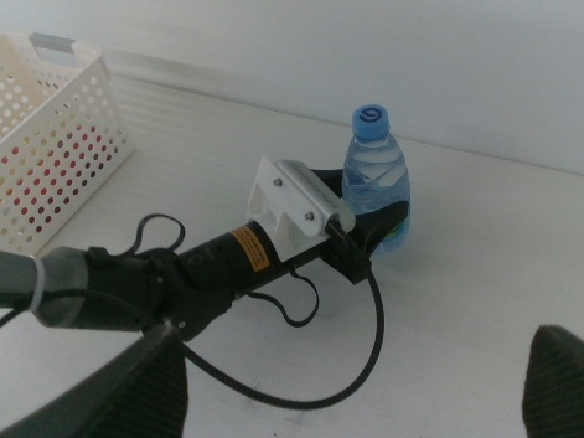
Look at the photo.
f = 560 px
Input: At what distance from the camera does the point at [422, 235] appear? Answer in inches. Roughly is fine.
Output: 24 in
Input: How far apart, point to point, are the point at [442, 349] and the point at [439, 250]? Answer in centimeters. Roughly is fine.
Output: 12 cm
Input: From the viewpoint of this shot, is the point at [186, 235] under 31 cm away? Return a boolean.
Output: False
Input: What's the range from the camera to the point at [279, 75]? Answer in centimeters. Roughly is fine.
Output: 73 cm
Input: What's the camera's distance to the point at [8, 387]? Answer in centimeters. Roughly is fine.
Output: 56 cm
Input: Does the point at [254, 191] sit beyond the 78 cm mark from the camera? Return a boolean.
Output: False
